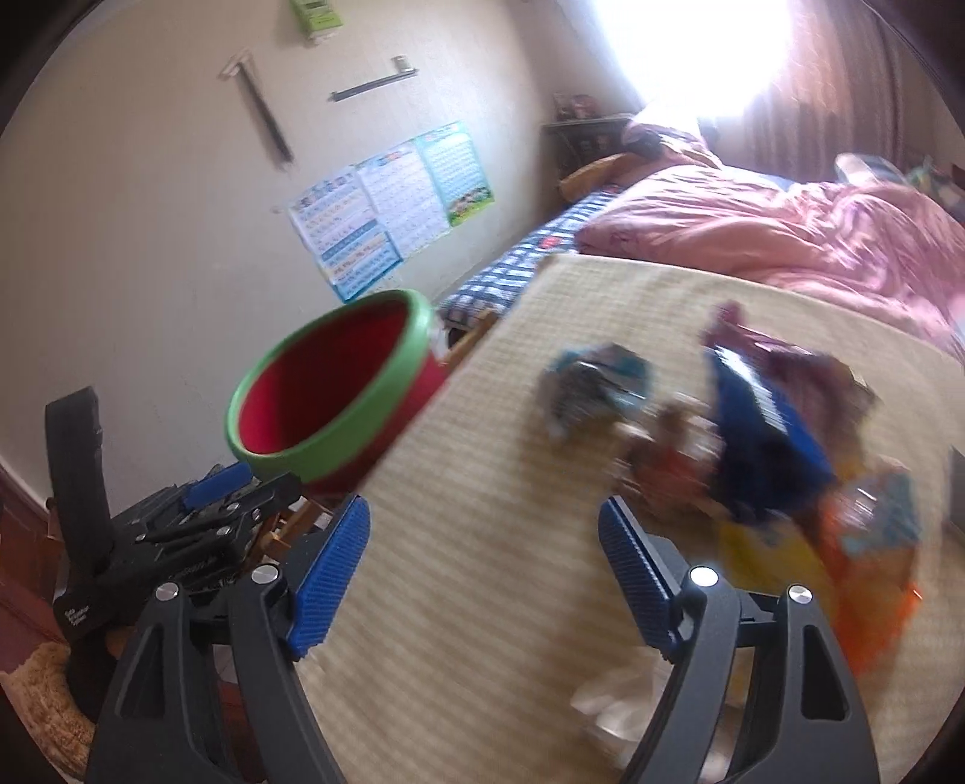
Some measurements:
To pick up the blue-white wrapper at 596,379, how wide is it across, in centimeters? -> 4.9
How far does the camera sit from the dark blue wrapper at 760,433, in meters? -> 0.141
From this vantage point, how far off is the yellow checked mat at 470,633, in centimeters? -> 18.3
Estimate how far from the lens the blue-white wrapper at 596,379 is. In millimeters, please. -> 237
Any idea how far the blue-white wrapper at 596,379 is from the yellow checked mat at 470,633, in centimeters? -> 17.7
